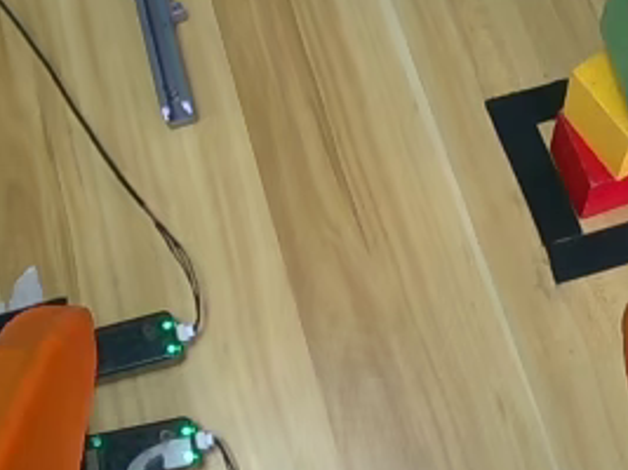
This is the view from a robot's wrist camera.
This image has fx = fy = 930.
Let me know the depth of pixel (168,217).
464 mm
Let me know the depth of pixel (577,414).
404 mm
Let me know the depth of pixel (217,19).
503 mm
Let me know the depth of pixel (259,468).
413 mm
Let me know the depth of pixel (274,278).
446 mm
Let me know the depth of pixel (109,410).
433 mm
